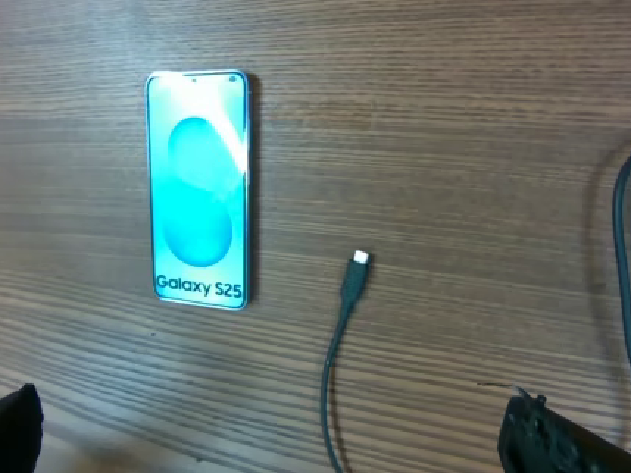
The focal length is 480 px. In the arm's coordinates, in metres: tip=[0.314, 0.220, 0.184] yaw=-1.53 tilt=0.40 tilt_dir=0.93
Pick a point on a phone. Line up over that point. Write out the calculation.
Phone: pixel (196, 99)
Where the gripper would land: (379, 248)
Gap right in the picture ≈ -0.112 m
Gap up in the picture ≈ 0.086 m
Picture right, in the arm's axes = (cos(yaw), sin(yaw)) = (cos(-1.53), sin(-1.53)) = (0.041, -0.999)
Picture up, in the arm's axes = (-sin(yaw), cos(yaw)) = (0.999, 0.041)
Move = gap right × picture right + gap up × picture up = -0.112 × (0.041, -0.999) + 0.086 × (0.999, 0.041) = (0.081, 0.115) m
New position = tip + move = (0.314, 0.220) + (0.081, 0.115) = (0.395, 0.335) m
Length of the move = √(0.081² + 0.115²) = 0.141 m
Lined up before the move (within 0.02 m)? 0.141 ≥ 0.02, so no
